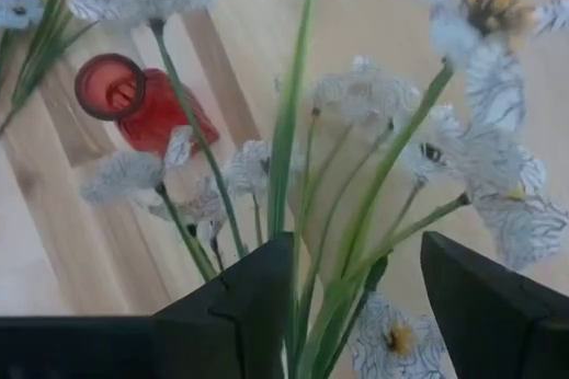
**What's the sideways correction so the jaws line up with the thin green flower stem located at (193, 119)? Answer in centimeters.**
left 10.6

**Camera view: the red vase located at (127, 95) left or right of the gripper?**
left

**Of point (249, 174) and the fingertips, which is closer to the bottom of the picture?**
the fingertips

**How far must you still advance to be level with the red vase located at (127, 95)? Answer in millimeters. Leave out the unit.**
104

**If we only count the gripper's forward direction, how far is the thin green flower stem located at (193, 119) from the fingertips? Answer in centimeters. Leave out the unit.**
16.1

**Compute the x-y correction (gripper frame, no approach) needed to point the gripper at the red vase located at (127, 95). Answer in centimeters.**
left 11.9; up 3.3

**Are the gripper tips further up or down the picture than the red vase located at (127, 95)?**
down

